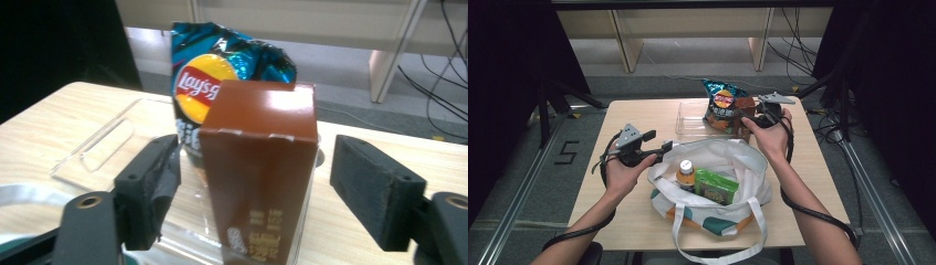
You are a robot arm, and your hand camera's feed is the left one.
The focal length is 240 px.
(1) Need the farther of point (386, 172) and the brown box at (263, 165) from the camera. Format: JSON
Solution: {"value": "brown box at (263, 165)"}
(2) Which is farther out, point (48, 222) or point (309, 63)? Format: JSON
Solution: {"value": "point (309, 63)"}
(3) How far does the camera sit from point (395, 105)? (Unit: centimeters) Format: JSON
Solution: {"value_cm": 143.2}
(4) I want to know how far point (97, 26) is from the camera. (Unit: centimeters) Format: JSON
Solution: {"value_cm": 118.9}
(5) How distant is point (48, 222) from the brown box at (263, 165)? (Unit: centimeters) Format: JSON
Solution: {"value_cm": 31.6}
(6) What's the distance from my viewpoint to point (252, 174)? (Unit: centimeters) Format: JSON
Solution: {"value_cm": 11.4}
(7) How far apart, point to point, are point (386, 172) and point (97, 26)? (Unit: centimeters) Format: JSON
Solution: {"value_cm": 144.1}
